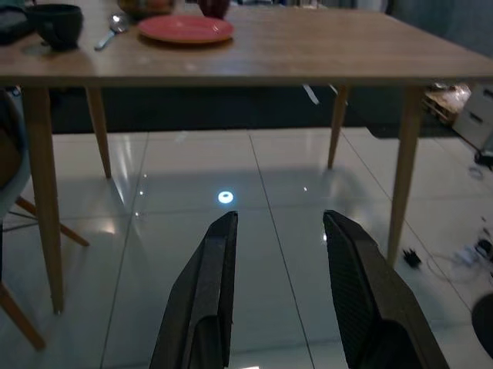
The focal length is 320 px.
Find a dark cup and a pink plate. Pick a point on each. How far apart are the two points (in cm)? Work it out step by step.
Dark cup: at (57, 22), depth ≈ 55.0 cm
Pink plate: at (219, 31), depth ≈ 71.9 cm
Gap across the image ≈ 27.7 cm
Depth gap = 71.9 − 55.0 = 16.9 cm
Straight-line distance = √(gap across the image² + depth gap²) = √(27.7² + 16.9²) = 32.4 cm
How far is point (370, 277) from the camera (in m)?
0.073
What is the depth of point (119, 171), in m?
1.411
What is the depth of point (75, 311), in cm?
90.7
